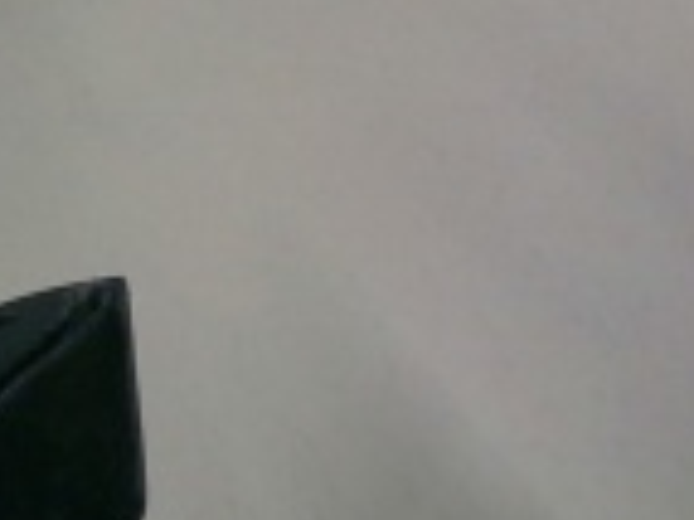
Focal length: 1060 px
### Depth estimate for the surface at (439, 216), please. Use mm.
Estimated at 163 mm.

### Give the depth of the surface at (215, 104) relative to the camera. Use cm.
The surface at (215, 104) sits about 18.8 cm away.

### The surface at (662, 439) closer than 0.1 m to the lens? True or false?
False

